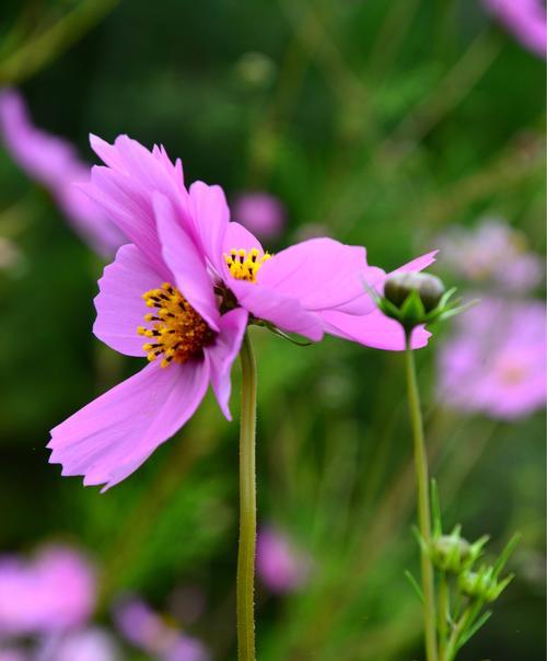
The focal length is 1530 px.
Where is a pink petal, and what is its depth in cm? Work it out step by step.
Location: (128, 422)
Edge pixels: (62, 467), (208, 368)
Span in the image = √((208 − 62)² + (467 − 368)²) = 176 px
Real span ≈ 3.3 cm
Distance from the camera = focal length × real span ÷ span in the image = 1530 × 3.3 ÷ 176 = 28.7 cm
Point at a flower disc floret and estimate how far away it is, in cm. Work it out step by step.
Location: (173, 327)
Edge pixels: (158, 289), (185, 361)
Span in the image = √((185 − 158)² + (361 − 289)²) = 77 px
Real span ≈ 1.5 cm
Distance from the camera = focal length × real span ÷ span in the image = 1530 × 1.5 ÷ 77 = 29.8 cm
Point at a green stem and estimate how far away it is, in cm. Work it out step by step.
Location: (443, 614)
Edge pixels: (441, 659), (444, 571)
Span in the image = √((444 − 441)² + (659 − 571)²) = 88 px
Real span ≈ 1.6 cm
Distance from the camera = focal length × real span ÷ span in the image = 1530 × 1.6 ÷ 88 = 27.8 cm
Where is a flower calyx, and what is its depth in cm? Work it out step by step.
Location: (418, 300)
Edge pixels: (376, 297), (473, 304)
Span in the image = √((473 − 376)² + (304 − 297)²) = 97 px
Real span ≈ 1.6 cm
Distance from the camera = focal length × real span ÷ span in the image = 1530 × 1.6 ÷ 97 = 25.2 cm
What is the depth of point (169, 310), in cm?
30.2
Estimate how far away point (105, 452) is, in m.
0.282
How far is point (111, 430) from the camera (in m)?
0.285
